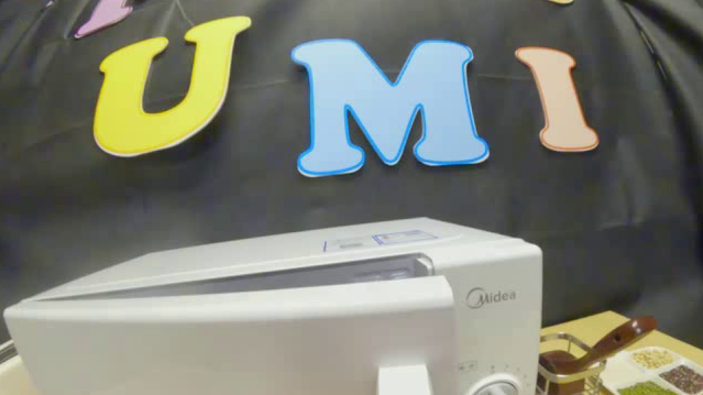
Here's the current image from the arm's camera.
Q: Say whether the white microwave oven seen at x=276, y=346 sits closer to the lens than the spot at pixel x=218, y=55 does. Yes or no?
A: Yes.
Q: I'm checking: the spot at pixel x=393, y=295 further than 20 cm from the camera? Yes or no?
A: No.
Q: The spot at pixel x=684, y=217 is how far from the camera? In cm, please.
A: Its depth is about 63.4 cm.
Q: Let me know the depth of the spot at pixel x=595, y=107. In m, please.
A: Approximately 0.686 m.
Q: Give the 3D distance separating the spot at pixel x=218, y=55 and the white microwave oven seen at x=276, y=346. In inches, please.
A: ~26.4 in
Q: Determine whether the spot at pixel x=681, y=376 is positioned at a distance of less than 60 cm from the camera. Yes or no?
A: Yes.
